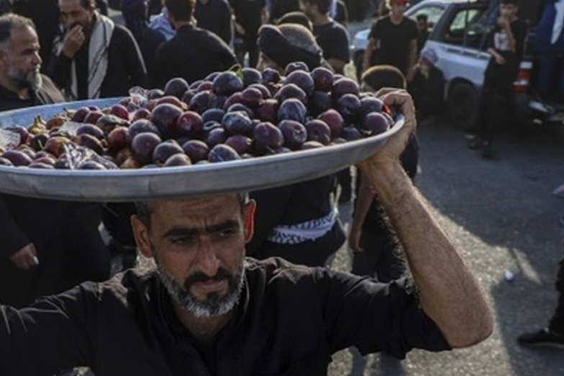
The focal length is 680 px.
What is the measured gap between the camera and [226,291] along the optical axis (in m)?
1.71

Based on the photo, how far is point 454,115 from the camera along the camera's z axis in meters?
10.1

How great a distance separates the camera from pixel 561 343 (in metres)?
4.67

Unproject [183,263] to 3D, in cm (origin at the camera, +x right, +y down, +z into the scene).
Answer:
(-25, 19, 173)

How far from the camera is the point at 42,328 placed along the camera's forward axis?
177 centimetres

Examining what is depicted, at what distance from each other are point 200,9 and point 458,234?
462cm

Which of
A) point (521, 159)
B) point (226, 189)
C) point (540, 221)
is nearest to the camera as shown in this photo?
point (226, 189)

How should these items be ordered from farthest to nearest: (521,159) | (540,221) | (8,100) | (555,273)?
(521,159) > (540,221) > (555,273) > (8,100)

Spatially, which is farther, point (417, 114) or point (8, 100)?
point (417, 114)

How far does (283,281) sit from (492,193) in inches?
247

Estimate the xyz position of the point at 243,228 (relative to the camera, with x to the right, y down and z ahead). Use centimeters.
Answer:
(-10, 11, 179)

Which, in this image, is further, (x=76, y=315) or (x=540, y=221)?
(x=540, y=221)

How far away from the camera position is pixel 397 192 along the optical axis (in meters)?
1.70

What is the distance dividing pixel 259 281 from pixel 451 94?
8.62m

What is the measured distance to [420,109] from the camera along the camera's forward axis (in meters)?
10.3

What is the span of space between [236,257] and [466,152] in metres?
7.89

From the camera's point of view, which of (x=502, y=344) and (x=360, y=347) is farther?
(x=502, y=344)

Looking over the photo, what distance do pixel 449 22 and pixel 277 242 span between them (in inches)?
289

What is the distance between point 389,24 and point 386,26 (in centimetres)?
4

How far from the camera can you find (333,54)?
23.6 ft

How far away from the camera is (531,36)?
918 cm

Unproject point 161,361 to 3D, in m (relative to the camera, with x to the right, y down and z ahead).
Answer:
(-0.31, 0.45, 1.73)

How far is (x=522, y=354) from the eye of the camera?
182 inches
